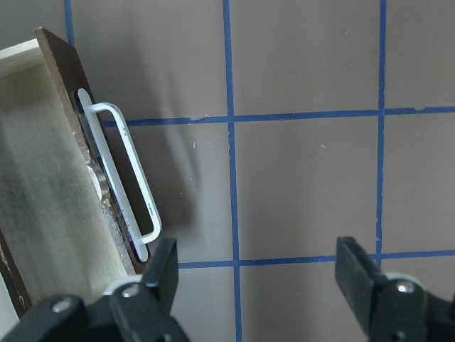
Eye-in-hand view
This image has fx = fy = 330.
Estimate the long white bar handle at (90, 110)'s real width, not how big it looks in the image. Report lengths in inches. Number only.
1.5
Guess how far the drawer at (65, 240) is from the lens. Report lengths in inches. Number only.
16.3
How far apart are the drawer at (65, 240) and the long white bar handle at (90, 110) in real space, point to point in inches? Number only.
6.7
